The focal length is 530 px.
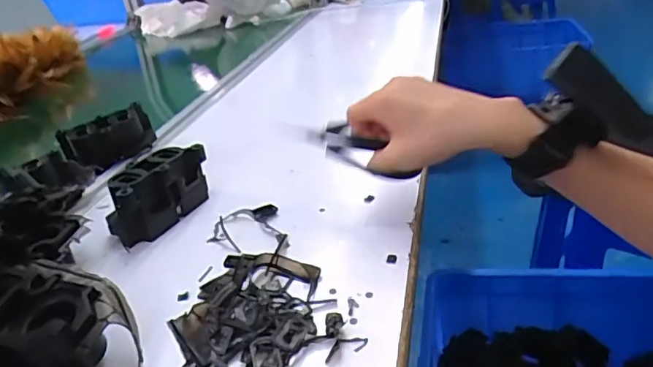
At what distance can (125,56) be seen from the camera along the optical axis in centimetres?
146.5

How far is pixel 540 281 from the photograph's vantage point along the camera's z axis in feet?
3.011

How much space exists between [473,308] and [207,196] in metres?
0.640

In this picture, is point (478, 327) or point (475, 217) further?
point (475, 217)

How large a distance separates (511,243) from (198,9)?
104.4 cm

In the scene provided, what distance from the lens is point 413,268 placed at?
36.2 cm

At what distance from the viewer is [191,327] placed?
332 millimetres

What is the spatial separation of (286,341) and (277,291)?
0.052 metres

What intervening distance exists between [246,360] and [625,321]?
33.37 inches

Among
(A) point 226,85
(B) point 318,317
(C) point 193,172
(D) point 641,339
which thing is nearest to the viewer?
(B) point 318,317

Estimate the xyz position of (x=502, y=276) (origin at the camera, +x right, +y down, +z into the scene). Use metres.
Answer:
(0.308, 0.163, 0.930)

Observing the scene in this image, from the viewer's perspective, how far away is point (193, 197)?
18.43 inches

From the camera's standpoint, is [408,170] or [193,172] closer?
[408,170]

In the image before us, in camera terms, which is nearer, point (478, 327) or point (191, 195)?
point (191, 195)

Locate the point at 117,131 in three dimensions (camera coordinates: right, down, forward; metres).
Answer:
(-0.230, -0.057, 0.585)

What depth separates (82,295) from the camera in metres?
0.298

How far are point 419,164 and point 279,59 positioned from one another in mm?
794

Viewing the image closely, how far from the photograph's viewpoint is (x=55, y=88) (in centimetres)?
99.3

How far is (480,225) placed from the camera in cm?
141.7

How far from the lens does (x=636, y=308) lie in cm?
91.2

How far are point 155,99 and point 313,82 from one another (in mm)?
581

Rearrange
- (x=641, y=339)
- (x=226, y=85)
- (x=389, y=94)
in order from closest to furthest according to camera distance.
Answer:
(x=389, y=94), (x=226, y=85), (x=641, y=339)

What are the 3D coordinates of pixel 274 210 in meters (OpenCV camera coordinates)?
(-0.044, 0.023, 0.452)
